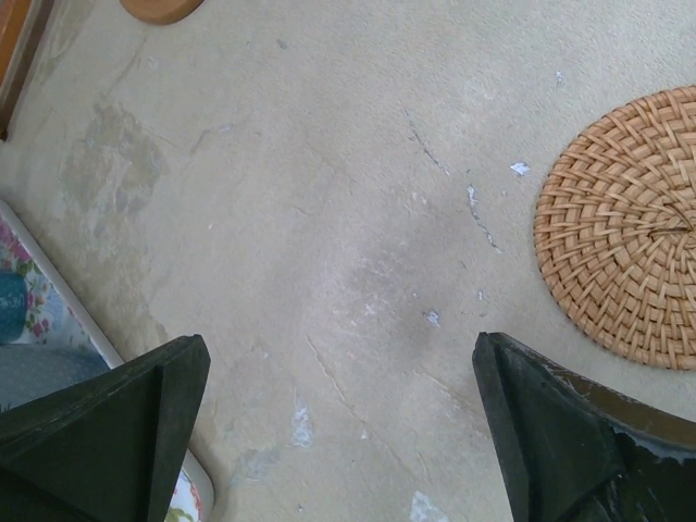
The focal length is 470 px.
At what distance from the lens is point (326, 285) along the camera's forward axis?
8.81 inches

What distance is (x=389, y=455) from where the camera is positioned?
0.207 metres

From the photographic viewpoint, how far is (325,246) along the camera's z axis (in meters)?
0.225

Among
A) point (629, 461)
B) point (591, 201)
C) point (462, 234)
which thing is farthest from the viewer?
point (462, 234)

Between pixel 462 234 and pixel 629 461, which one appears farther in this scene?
pixel 462 234

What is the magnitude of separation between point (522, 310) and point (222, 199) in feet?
0.536

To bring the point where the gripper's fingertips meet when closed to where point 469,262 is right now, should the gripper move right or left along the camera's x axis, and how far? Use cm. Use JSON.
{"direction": "right", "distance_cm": 5.2}

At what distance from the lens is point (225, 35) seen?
256mm

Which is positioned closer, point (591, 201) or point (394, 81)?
point (591, 201)

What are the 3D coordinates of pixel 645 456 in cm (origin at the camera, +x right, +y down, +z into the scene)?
(4.1, 2.7, 6.2)

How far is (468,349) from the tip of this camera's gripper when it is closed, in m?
0.069

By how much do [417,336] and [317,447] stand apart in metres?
0.076

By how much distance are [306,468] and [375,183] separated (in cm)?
14.1

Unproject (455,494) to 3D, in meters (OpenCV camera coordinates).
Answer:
(0.045, 0.098, 0.193)

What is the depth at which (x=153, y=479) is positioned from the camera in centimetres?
11.3

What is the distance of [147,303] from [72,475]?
0.210 meters

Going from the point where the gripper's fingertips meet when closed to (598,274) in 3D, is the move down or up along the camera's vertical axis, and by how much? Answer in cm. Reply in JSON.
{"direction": "up", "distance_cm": 2.1}

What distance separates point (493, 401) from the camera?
0.459ft

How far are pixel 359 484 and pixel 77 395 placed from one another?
0.154 metres

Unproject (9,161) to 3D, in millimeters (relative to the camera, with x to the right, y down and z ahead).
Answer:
(-247, -73, 350)

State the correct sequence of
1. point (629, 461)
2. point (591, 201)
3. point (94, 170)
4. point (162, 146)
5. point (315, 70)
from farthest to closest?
point (94, 170) > point (162, 146) > point (315, 70) > point (591, 201) > point (629, 461)

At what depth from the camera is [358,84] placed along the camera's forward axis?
0.218 m

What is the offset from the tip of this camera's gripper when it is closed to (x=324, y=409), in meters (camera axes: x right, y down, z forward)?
(-0.009, 0.045, 0.075)

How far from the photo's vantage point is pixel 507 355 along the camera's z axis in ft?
0.402

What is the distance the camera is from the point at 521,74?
0.184 meters

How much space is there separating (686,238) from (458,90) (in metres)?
0.103
